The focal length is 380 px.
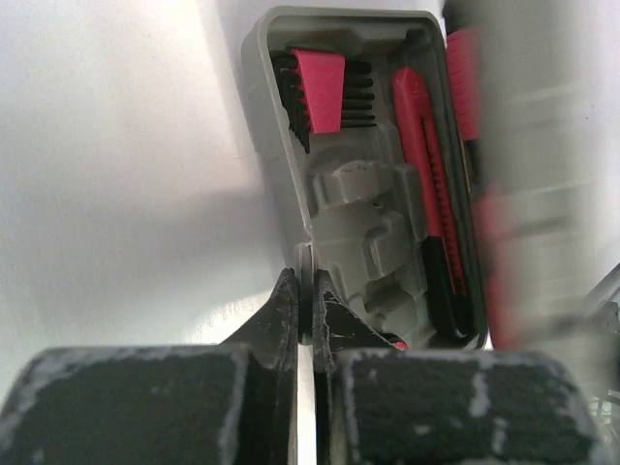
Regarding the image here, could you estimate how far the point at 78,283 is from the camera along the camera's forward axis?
119 millimetres

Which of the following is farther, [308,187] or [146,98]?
[308,187]

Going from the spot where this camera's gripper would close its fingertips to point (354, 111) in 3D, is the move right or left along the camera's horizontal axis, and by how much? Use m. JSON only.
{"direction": "right", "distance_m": 0.022}

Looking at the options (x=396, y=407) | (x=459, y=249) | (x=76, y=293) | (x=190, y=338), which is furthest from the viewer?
(x=459, y=249)

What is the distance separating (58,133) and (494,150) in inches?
7.25

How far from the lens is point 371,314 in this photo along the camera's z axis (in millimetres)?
186

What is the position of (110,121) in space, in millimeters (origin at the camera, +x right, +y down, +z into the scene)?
(-67, -37, 124)

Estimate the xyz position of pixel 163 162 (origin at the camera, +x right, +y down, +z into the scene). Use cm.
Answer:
(-5.4, -2.6, 13.5)

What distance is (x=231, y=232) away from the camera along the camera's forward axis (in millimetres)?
152

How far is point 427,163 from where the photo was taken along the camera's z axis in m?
0.202

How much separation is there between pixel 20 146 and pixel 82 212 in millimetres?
25

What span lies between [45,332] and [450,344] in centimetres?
19.2

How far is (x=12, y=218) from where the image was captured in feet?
0.355

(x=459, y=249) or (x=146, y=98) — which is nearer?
(x=146, y=98)

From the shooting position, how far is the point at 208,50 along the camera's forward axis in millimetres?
145

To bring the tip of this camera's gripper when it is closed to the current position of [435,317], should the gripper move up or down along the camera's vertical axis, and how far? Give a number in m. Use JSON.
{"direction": "down", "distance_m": 0.030}

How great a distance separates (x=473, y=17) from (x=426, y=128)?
54 millimetres

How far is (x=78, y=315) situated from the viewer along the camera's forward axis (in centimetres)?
11.9

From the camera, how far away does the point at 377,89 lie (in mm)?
191

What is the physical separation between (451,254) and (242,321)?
126mm

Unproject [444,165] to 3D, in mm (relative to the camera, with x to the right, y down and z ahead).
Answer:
(72, -38, 208)

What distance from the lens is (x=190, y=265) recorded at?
0.142m

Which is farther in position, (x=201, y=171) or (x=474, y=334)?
(x=474, y=334)

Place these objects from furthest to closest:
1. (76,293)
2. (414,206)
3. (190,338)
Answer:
(414,206) > (190,338) > (76,293)

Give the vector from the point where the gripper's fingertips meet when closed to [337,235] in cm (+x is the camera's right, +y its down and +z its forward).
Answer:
(1.3, -1.7, 2.3)

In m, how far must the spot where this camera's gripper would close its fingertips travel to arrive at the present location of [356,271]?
0.039
